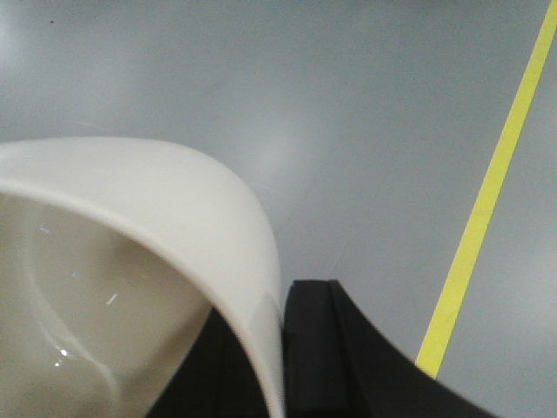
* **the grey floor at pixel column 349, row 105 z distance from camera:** 1.5 meters
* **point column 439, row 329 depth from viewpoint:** 1.1 meters
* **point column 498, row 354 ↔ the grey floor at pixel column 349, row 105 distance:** 0.9 meters
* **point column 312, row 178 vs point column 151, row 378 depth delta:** 1.2 meters
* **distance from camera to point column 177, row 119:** 1.6 meters
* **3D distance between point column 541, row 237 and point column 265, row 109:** 1.0 meters
